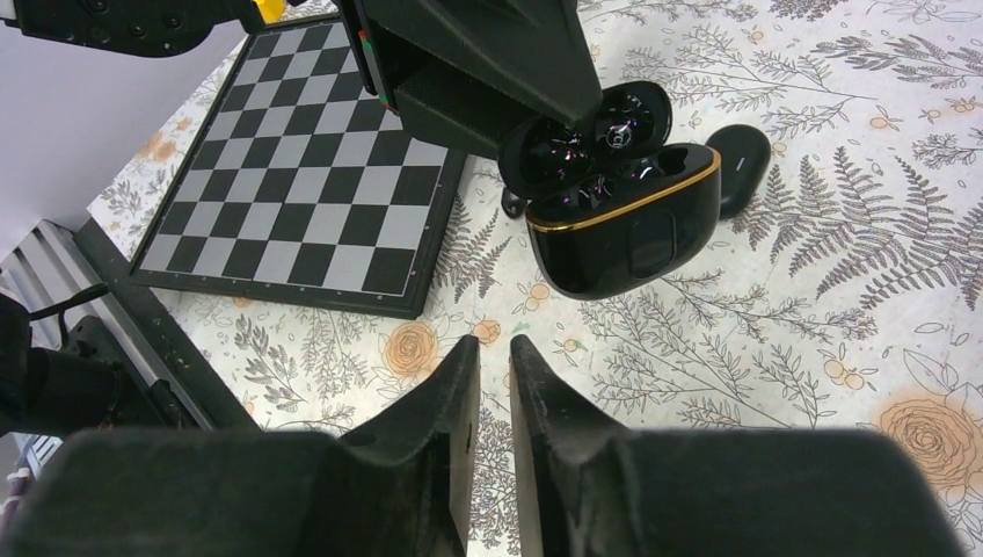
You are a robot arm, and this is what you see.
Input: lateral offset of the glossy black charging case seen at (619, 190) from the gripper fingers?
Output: 3.2 centimetres to the right
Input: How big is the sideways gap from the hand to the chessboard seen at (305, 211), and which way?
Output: 15.6 centimetres to the left
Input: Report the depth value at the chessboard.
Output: 41.0 centimetres
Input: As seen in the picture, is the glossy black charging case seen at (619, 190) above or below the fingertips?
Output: above
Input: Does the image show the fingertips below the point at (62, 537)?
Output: no
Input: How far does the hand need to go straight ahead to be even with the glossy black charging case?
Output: 1.7 centimetres
